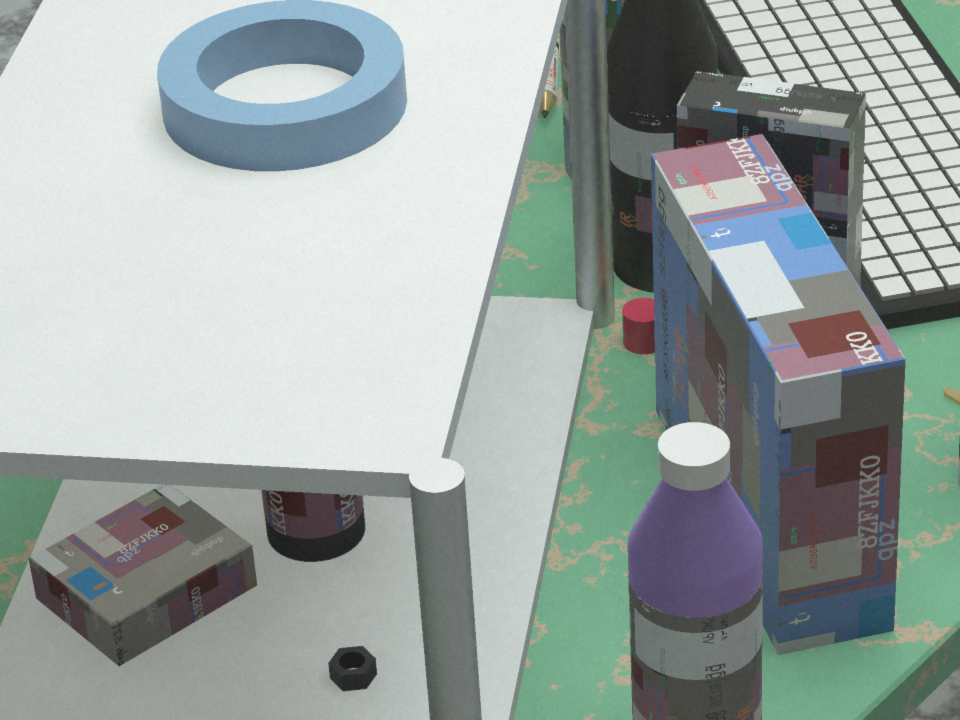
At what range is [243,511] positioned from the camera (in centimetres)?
144.5

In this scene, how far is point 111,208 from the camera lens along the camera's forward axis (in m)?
1.248

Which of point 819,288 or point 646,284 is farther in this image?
point 646,284

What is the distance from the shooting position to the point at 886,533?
1.327 metres

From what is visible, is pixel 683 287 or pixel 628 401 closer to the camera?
pixel 683 287

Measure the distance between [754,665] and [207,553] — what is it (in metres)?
0.281

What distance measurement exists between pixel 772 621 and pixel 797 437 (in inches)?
4.49

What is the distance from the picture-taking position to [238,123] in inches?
49.36

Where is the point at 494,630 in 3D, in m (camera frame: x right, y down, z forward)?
(0.007, 0.128, 1.362)

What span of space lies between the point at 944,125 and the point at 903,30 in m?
0.115

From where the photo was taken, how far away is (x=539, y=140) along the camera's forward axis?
173.9 centimetres

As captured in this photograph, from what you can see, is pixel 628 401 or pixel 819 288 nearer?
pixel 819 288

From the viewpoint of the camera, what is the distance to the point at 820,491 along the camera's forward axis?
1302 mm

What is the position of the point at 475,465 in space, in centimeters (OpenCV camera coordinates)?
(-0.2, 5.4, 146.6)

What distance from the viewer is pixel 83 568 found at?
54.07 inches

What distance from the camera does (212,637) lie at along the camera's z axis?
1.369 metres

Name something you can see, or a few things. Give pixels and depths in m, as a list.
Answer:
- nut (350, 675): 1.328 m
- cap (639, 326): 1.545 m

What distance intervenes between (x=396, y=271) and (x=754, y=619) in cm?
21.8
